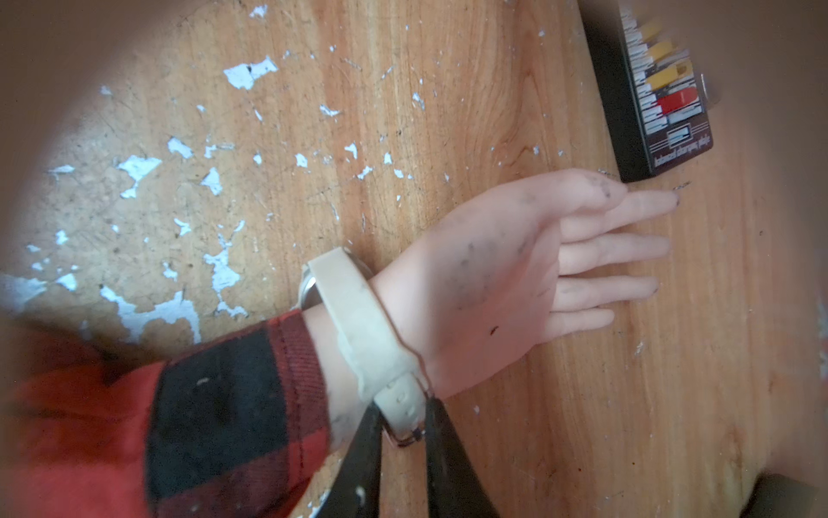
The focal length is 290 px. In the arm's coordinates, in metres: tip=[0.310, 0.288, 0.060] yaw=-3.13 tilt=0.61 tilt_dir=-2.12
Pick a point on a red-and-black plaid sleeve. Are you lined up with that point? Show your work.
Red-and-black plaid sleeve: at (196, 436)
Where the gripper would land if lowered vertically: (407, 417)
Offset right in the picture ≈ -0.060 m
Offset up in the picture ≈ 0.002 m
Picture right, in the arm's axes = (cos(yaw), sin(yaw)) = (cos(-3.13), sin(-3.13)) = (-1.000, -0.012)
Picture up, in the arm's axes = (-sin(yaw), cos(yaw)) = (0.012, -1.000)
Move = offset right × picture right + offset up × picture up = -0.060 × (-1.000, -0.012) + 0.002 × (0.012, -1.000) = (0.060, -0.001) m
Goal = tip + move = (0.310, 0.288) + (0.060, -0.001) = (0.370, 0.287) m
Length of the move = √(0.060² + (-0.001)²) = 0.060 m
Lined up (within 0.02 m)? 0.060 ≥ 0.02, so no
